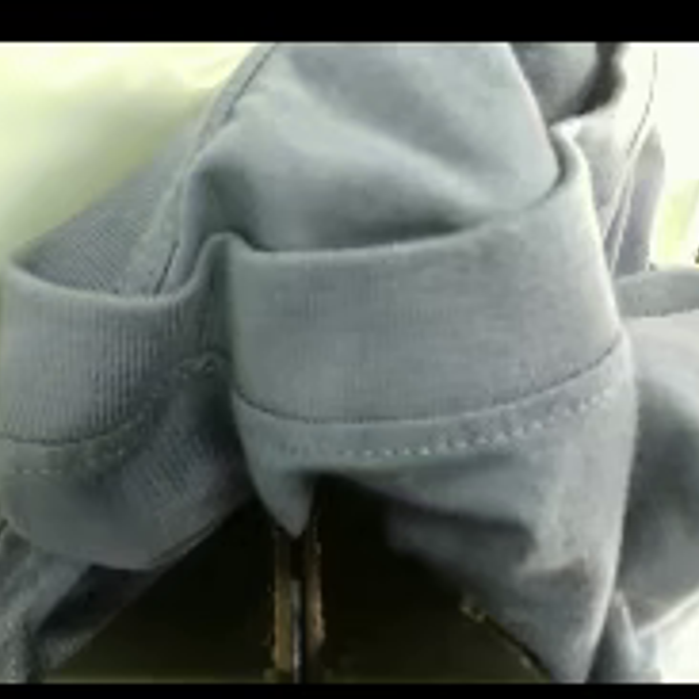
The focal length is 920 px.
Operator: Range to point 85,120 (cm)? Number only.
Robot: 15.0
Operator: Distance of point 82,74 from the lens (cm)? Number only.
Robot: 14.7
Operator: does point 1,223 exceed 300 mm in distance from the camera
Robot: No.
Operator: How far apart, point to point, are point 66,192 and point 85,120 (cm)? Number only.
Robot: 1.2
